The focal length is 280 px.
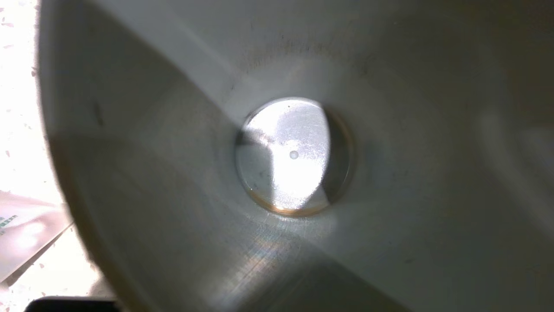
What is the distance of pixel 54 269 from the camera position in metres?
0.123

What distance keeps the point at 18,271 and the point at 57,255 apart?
0.054 feet

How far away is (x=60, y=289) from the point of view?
0.404 ft

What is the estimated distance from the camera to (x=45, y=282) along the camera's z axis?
0.399ft

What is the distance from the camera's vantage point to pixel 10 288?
12.0cm

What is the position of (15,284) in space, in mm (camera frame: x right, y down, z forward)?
(-114, 55, 121)

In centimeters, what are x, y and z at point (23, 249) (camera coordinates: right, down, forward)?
(-10.0, 3.6, 10.9)

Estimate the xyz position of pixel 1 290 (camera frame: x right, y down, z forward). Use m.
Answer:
(-0.119, 0.057, 0.120)

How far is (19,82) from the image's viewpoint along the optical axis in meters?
0.130

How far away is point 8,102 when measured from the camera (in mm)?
128

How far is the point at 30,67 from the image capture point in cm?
13.1

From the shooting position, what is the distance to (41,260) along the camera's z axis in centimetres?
12.2

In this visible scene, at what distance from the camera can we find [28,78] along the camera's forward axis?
0.130 meters
